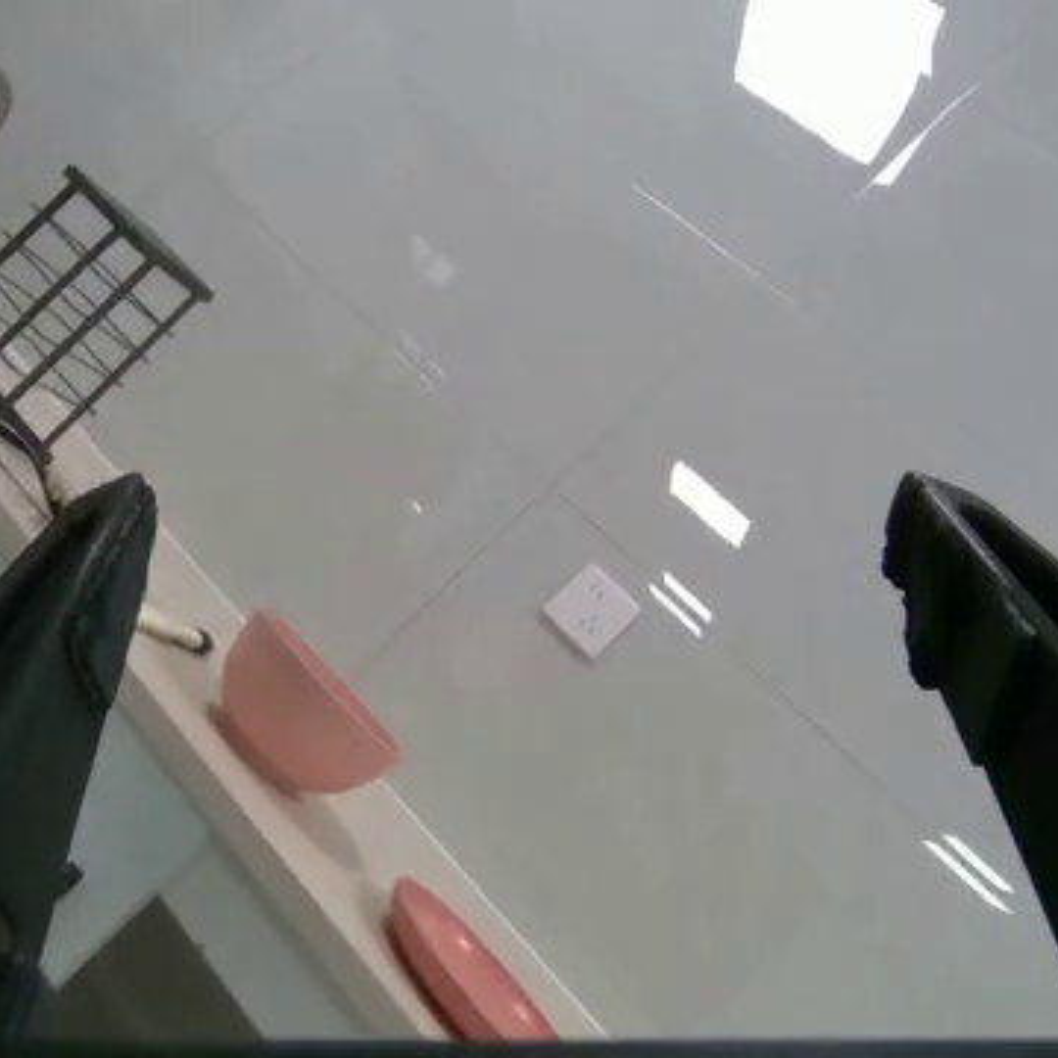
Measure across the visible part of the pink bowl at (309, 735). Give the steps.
Real size ≈ 12.6 cm
Edge pixels: (226, 652), (357, 783)
Apparent size = √((357 - 226)² + (783 - 652)²) = 185 px
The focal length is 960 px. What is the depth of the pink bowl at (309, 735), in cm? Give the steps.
Depth = focal length × real size / apparent size = 960 × 12.6 / 185 = 65.4 cm
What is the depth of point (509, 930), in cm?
96.8
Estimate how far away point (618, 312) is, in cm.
126.4
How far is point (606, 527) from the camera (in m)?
1.172
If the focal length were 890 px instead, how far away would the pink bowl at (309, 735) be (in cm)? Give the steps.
Depth = focal length × real size / apparent size = 890 × 12.6 / 185 = 60.6 cm
